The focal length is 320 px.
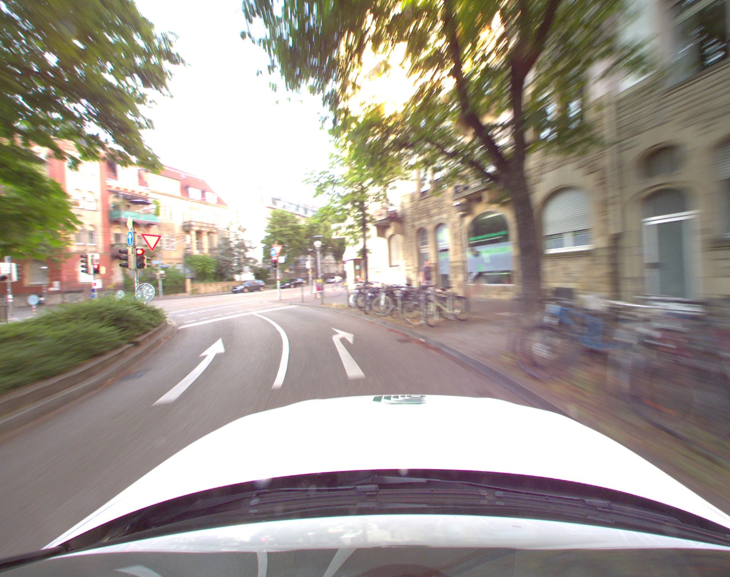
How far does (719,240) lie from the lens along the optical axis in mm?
5738

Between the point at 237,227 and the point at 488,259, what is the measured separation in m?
45.0

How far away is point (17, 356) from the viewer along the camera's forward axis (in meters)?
5.49

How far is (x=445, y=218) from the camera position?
15671 mm

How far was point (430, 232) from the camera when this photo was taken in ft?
55.0

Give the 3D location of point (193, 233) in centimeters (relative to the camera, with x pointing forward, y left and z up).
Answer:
(4819, 2407, 785)

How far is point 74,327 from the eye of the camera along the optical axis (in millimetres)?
7560

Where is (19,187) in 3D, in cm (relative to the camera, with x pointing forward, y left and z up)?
(781, 758, 222)

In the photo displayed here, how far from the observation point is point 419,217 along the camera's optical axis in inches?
689

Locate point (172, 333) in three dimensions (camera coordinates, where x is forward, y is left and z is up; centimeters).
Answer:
(1137, 624, -144)

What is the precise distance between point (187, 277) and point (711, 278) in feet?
175

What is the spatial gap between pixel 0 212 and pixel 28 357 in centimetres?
390

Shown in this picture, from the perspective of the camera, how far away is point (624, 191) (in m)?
7.57

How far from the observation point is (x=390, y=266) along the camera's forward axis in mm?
20522

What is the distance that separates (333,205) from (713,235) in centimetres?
1339

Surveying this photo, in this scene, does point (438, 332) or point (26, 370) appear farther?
point (438, 332)

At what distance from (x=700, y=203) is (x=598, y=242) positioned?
2.41m

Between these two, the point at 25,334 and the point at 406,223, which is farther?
the point at 406,223

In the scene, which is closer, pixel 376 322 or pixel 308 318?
pixel 376 322

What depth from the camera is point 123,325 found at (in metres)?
8.75

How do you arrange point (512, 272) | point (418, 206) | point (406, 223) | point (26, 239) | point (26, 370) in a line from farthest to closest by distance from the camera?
1. point (406, 223)
2. point (418, 206)
3. point (512, 272)
4. point (26, 239)
5. point (26, 370)

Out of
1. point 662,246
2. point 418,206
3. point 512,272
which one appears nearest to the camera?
point 662,246

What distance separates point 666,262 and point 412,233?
12239mm
